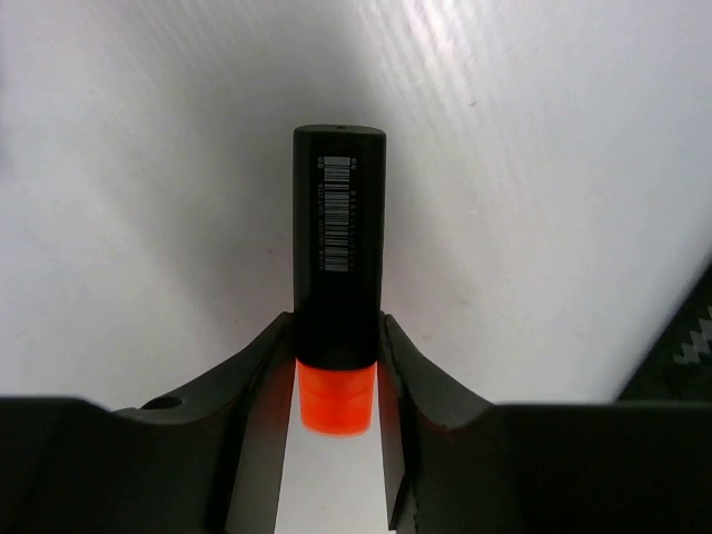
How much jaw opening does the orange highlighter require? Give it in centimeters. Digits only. 2.7
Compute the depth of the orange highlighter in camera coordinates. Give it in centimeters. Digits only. 12.3
